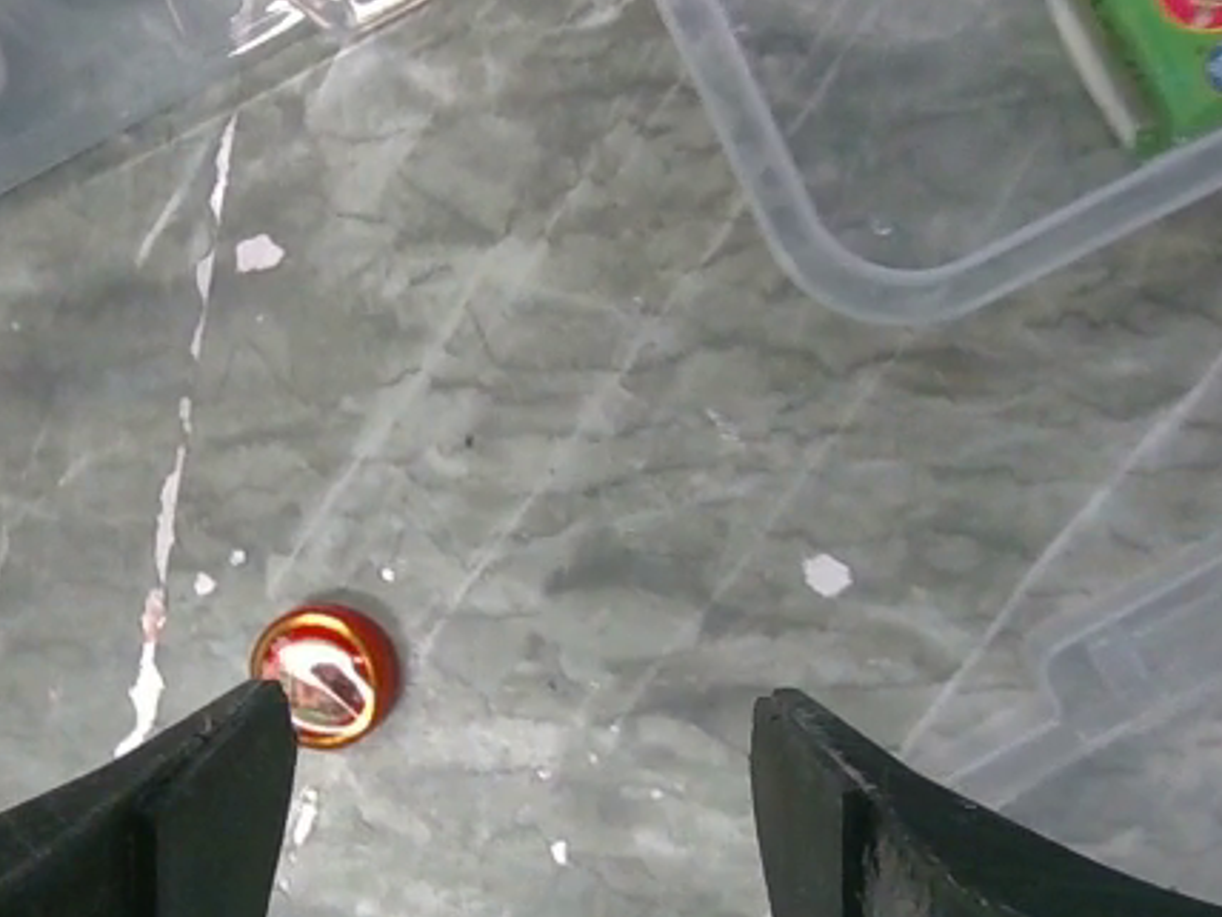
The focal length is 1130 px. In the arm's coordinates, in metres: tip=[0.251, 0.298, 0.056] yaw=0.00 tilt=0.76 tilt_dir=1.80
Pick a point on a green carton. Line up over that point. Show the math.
Green carton: pixel (1192, 9)
Where the gripper would land: (603, 635)
Offset right in the image ≈ 0.080 m
Offset up in the image ≈ 0.090 m
Image right, in the arm's axes = (cos(yaw), sin(yaw)) = (cos(0.00), sin(0.00)) = (1.000, 0.000)
Image up, in the arm's axes = (-sin(yaw), cos(yaw)) = (0.000, 1.000)
Move = offset right × image right + offset up × image up = 0.080 × (1.000, 0.000) + 0.090 × (0.000, 1.000) = (0.080, 0.090) m
Goal = tip + move = (0.251, 0.298) + (0.080, 0.090) = (0.331, 0.388) m
Length of the move = √(0.080² + 0.090²) = 0.120 m
Lined up before moving (within 0.02 m)? 0.120 ≥ 0.02, so no
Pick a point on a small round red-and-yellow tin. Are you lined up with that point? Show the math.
Small round red-and-yellow tin: pixel (329, 655)
Where the gripper would land: (603, 635)
Offset right in the image ≈ -0.047 m
Offset up in the image ≈ -0.004 m
Image right, in the arm's axes = (cos(yaw), sin(yaw)) = (cos(0.00), sin(0.00)) = (1.000, 0.000)
Image up, in the arm's axes = (-sin(yaw), cos(yaw)) = (0.000, 1.000)
Move = offset right × image right + offset up × image up = -0.047 × (1.000, 0.000) + (-0.004) × (0.000, 1.000) = (-0.047, -0.004) m
Goal = tip + move = (0.251, 0.298) + (-0.047, -0.004) = (0.204, 0.294) m
Length of the move = √((-0.047)² + (-0.004)²) = 0.047 m
Lined up (within 0.02 m)? 0.047 ≥ 0.02, so no
